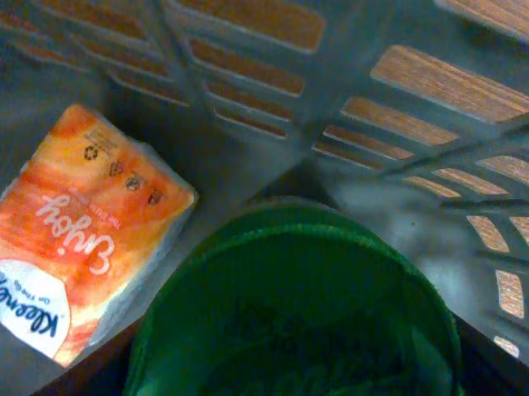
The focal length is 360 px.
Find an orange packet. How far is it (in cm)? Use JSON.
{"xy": [75, 234], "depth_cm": 11.9}
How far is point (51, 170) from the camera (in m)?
0.120
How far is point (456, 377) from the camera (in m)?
0.070
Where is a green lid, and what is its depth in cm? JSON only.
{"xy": [295, 315], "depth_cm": 7.0}
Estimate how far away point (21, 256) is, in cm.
11.9
